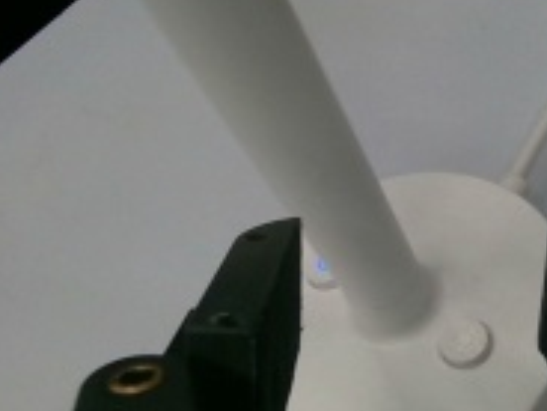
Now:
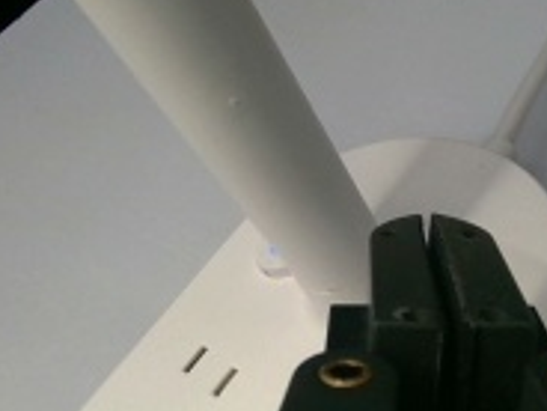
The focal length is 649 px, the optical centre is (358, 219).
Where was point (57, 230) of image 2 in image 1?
[110, 227]
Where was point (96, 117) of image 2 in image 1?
[141, 120]
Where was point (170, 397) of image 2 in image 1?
hidden
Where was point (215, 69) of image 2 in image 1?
[302, 154]
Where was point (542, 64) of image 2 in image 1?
out of view
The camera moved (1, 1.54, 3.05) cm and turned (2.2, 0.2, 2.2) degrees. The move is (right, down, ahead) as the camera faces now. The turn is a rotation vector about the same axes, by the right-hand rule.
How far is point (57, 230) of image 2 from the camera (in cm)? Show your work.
Same point in image 1: (110, 227)
Lens distortion: small
Without the rotation = (110, 227) rotated by (-2.2, -0.2, -2.2) degrees = (108, 262)
Shift in x = 108 - 57 = 51 px
Pixels from centre = 108 - 358 = -250 px
Depth = (focal length × move right - pixels from centre × move ahead) / shift = (649 × 1 - (-250) × 3.05) / 51 = (649 - (-762.5)) / 51 = 1411.5 / 51 = 27.7 cm
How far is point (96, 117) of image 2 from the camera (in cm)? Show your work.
Same point in image 1: (141, 120)
Lens distortion: small
Without the rotation = (141, 120) rotated by (-2.2, -0.2, -2.2) degrees = (136, 154)
Shift in x = 136 - 96 = 40 px
Pixels from centre = 136 - 358 = -222 px
Depth = (focal length × move right - pixels from centre × move ahead) / shift = (649 × 1 - (-222) × 3.05) / 40 = (649 - (-677.1)) / 40 = 1326.1 / 40 = 33.2 cm
